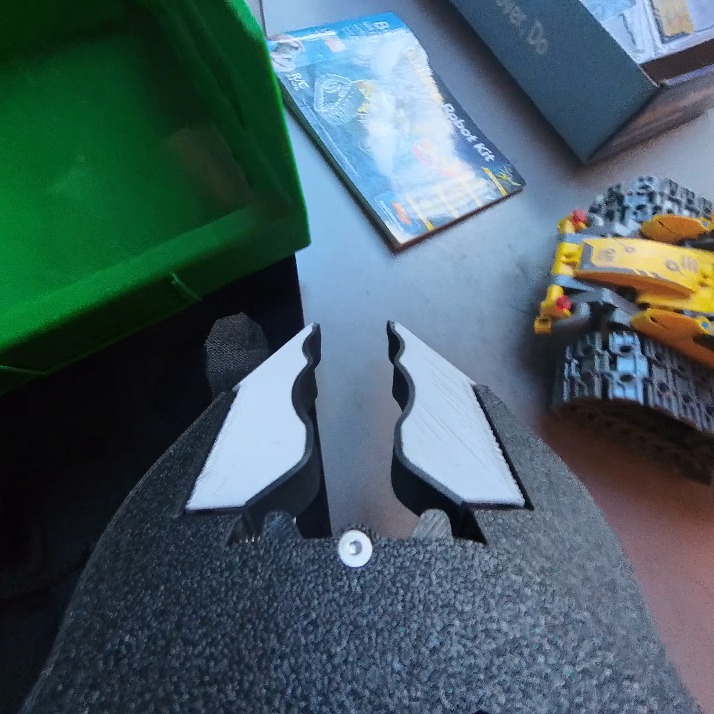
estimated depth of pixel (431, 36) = 25.9 cm
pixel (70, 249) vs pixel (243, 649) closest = pixel (243, 649)
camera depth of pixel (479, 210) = 21.3 cm
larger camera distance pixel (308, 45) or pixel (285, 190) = pixel (308, 45)
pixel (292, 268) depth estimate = 17.2 cm
